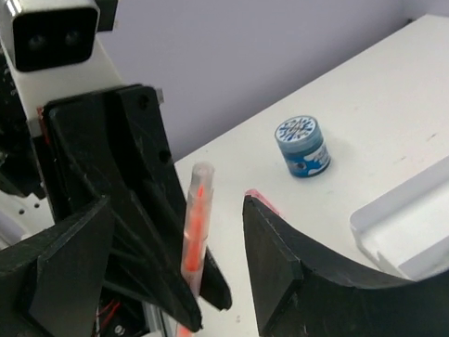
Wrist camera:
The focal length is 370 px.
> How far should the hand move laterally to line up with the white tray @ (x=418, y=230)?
0.256 meters right.
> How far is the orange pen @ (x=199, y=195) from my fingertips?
0.016 meters.
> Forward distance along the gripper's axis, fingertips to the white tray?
0.115 meters.
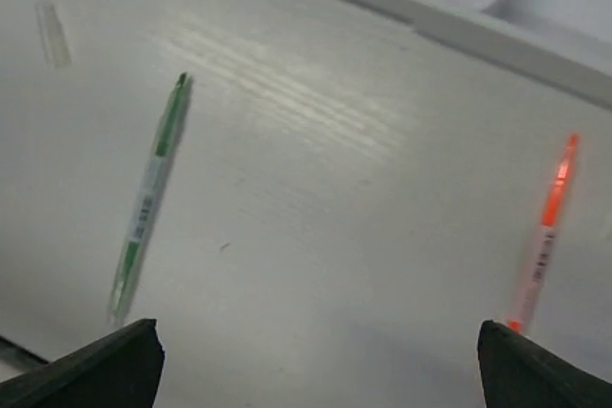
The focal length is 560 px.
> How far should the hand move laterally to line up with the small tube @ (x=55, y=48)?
0.151 meters left.
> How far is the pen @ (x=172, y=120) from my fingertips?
0.191 meters.
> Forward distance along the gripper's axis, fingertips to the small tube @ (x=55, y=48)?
0.201 meters.
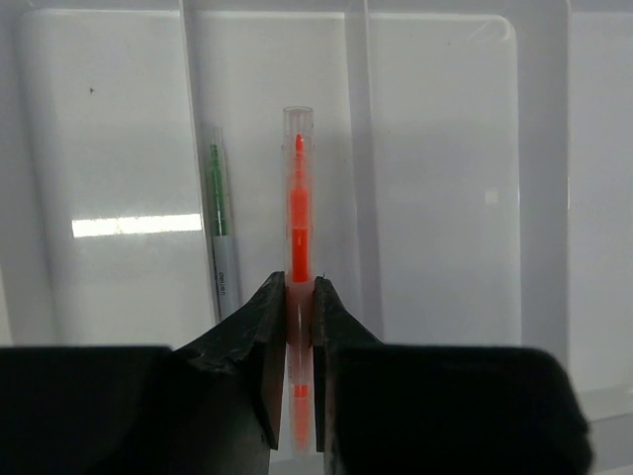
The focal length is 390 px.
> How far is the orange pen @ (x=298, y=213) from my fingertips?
0.041 meters.
